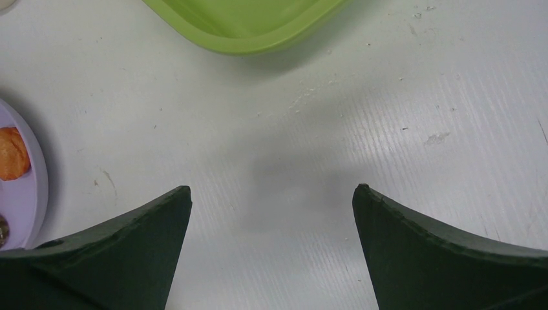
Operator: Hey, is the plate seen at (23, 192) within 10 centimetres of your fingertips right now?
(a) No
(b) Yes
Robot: a
